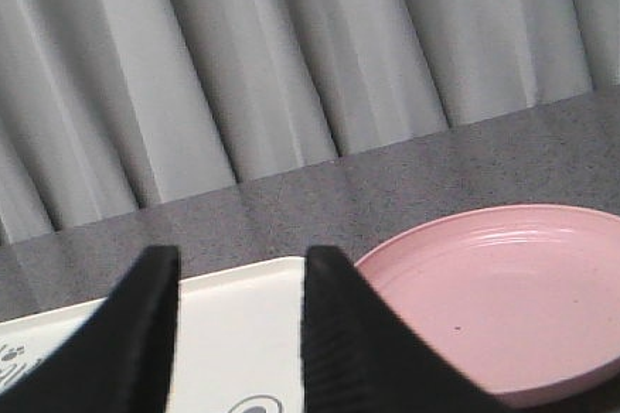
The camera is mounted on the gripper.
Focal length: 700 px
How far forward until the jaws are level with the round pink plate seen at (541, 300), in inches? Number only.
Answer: 10.1
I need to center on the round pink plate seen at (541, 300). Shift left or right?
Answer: right
